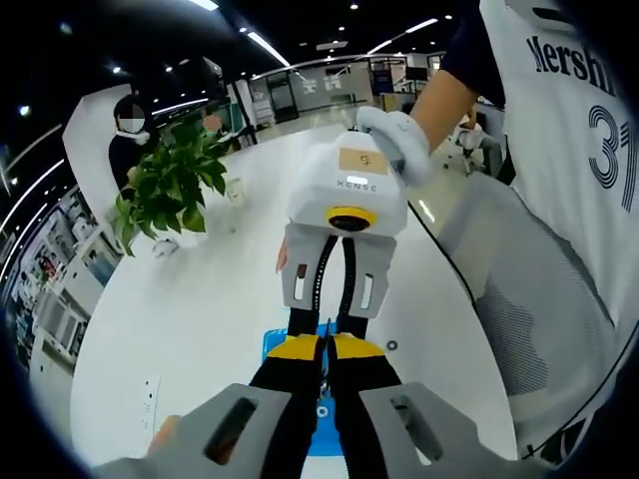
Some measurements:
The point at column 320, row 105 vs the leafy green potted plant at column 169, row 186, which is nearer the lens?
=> Closer: the leafy green potted plant at column 169, row 186
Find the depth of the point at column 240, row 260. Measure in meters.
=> It's roughly 0.46 meters from the lens.
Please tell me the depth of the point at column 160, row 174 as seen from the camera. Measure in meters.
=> Roughly 0.37 meters.
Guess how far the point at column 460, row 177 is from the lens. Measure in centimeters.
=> 194 centimeters.
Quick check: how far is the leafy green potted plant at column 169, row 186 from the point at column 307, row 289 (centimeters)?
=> roughly 42 centimeters
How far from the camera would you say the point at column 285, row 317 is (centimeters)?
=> Around 33 centimeters.
